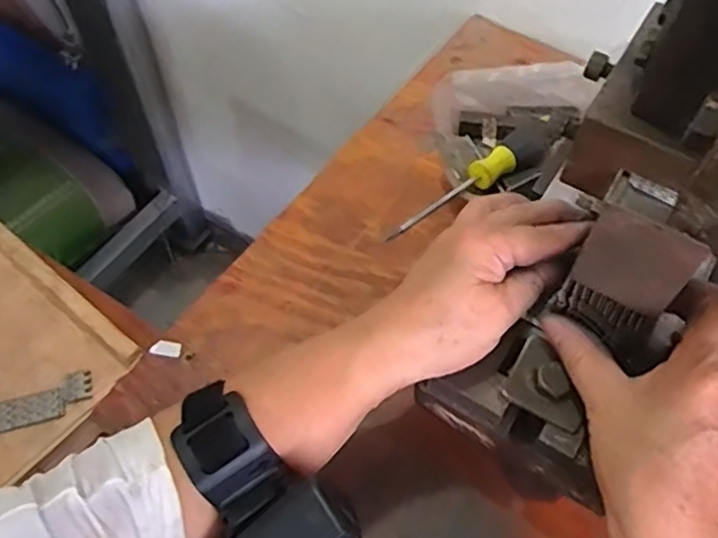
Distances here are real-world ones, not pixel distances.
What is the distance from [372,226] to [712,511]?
0.303 m

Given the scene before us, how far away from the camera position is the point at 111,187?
1234mm

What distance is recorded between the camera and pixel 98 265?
119.1 cm

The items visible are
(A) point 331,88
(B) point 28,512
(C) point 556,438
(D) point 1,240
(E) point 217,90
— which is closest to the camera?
(B) point 28,512

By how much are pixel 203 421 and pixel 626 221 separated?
20.0 centimetres

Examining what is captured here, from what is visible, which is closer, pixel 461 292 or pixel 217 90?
pixel 461 292

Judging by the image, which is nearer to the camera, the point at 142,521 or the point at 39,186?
the point at 142,521

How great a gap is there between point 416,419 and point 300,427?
131 millimetres

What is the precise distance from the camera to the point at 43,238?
1128mm

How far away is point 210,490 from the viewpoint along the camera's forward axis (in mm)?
285

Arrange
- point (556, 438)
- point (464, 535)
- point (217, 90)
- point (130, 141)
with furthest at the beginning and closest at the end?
point (130, 141) → point (217, 90) → point (464, 535) → point (556, 438)

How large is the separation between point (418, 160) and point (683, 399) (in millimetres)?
313

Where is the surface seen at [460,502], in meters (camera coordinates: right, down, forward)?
(0.061, 0.140, 0.385)

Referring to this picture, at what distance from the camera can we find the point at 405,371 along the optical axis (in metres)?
0.299

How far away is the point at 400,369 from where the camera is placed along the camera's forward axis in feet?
0.978

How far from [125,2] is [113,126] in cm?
27.3

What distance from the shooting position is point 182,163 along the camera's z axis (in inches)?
48.19

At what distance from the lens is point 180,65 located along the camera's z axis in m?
1.051

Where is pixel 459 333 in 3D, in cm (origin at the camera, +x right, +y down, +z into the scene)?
(4.6, 3.0, 29.5)

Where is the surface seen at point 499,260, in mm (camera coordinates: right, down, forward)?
(68, -4, 310)

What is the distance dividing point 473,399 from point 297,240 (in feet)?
0.700

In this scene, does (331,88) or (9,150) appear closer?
(331,88)

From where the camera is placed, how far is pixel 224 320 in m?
0.449
